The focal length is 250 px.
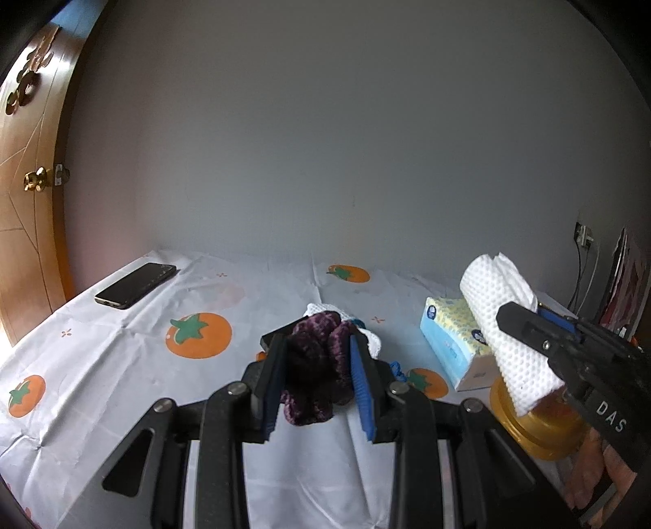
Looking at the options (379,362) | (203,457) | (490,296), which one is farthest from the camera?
(490,296)

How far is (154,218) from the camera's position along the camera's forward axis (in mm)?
496

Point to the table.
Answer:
(101, 366)

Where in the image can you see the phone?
(136, 284)

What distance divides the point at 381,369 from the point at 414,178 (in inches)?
20.29

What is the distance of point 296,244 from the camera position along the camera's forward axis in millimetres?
542

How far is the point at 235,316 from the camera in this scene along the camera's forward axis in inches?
11.86

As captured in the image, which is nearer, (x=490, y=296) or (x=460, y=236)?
(x=490, y=296)

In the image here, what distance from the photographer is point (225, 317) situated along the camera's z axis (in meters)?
0.296

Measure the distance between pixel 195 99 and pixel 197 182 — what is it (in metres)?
0.206

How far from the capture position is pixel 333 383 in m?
0.115

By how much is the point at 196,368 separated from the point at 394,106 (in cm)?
59.0

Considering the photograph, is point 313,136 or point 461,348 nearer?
point 461,348

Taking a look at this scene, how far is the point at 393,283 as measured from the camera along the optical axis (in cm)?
49.4

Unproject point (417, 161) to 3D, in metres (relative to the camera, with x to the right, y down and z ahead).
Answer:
(0.222, -0.260, 0.481)

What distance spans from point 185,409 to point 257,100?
21.95 inches

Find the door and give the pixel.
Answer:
(28, 203)

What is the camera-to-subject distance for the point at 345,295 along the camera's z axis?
1.342ft

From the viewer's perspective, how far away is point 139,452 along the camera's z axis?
45 mm

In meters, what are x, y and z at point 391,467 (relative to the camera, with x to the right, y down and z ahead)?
(0.052, 0.135, 0.134)
